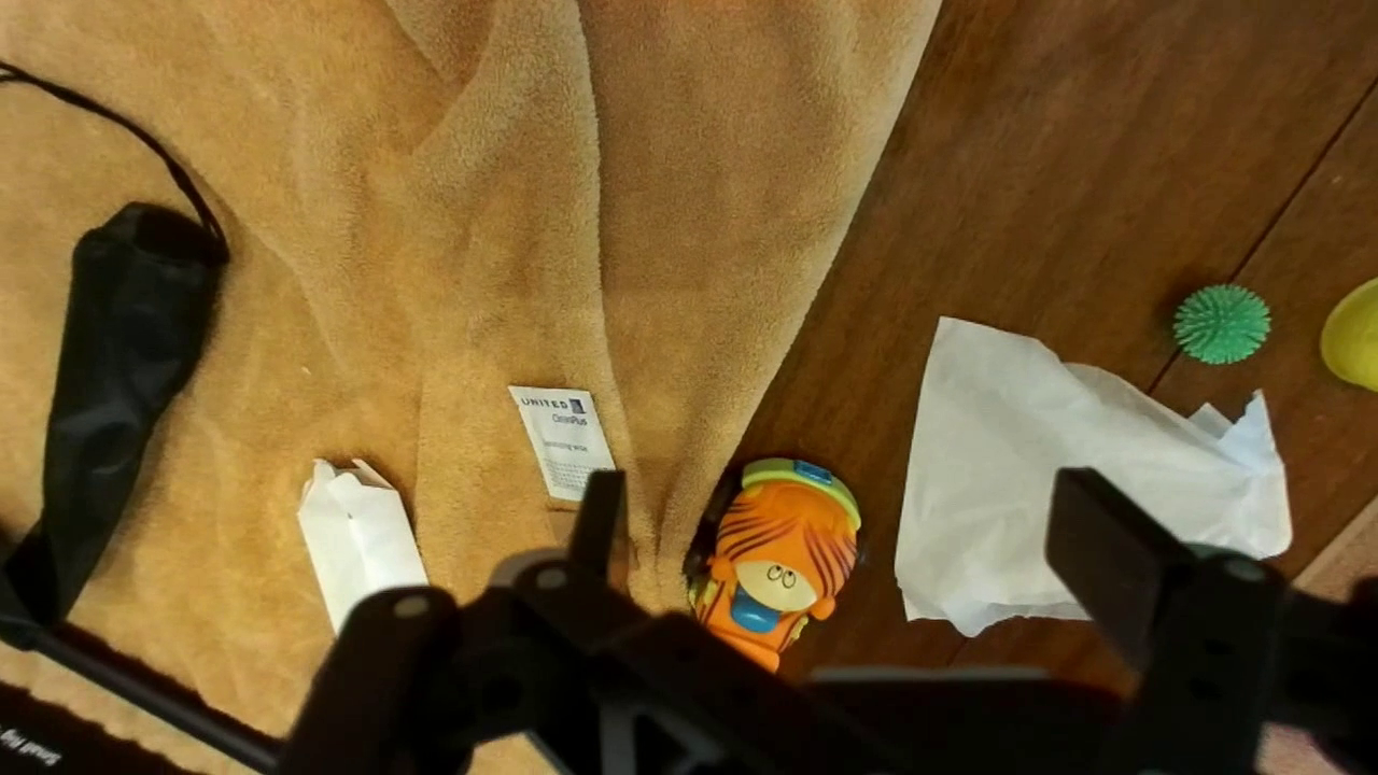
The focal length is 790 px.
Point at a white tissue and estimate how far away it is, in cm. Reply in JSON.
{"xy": [351, 515], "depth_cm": 45.6}
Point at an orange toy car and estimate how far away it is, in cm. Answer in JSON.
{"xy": [782, 561], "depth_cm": 42.9}
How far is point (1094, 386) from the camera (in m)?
0.416
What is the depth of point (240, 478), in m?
0.511
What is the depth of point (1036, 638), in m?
0.498
